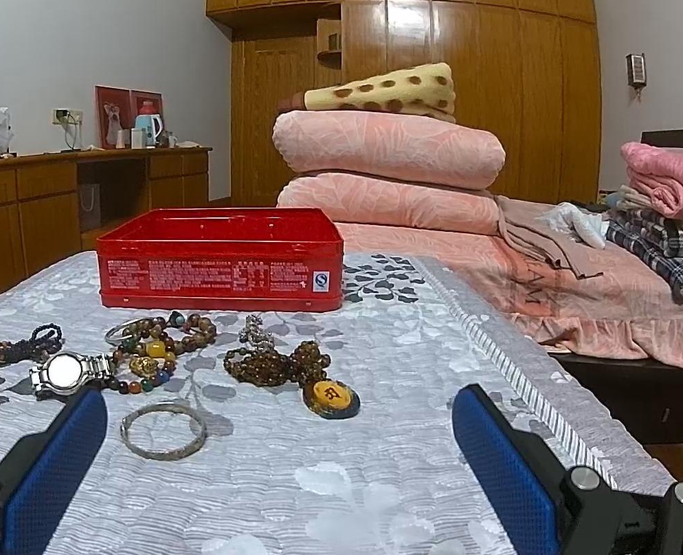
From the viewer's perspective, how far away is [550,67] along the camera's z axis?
290.9 centimetres

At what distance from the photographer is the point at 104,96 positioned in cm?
227.9

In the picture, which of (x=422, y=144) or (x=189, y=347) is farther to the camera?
(x=422, y=144)

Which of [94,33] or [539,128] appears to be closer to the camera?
[94,33]

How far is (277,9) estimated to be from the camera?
10.763ft

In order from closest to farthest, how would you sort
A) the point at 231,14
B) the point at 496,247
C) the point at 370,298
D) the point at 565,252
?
the point at 370,298
the point at 565,252
the point at 496,247
the point at 231,14

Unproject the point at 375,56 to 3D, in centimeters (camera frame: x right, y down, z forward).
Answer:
(33.1, -181.2, 315.9)

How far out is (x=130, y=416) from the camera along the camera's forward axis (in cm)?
21.2

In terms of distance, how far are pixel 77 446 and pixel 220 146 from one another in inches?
166.27

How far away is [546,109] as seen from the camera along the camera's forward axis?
9.900 ft

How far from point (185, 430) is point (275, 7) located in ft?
12.970

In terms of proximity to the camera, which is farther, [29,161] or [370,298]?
[29,161]

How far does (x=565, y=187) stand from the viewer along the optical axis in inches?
123.87

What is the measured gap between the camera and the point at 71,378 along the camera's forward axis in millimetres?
218

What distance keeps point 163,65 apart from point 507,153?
2.853 meters

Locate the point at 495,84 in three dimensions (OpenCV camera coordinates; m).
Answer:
(1.304, -1.545, 3.050)

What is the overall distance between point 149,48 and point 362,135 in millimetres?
2530

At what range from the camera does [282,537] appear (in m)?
0.148

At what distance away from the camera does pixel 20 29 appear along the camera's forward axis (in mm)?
1482

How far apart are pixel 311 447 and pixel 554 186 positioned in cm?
356.5

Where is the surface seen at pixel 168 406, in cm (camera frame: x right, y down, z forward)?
(-10.3, 7.9, 23.2)

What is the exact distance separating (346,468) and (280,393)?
8.3cm

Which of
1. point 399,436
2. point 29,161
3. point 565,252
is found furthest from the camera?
point 29,161
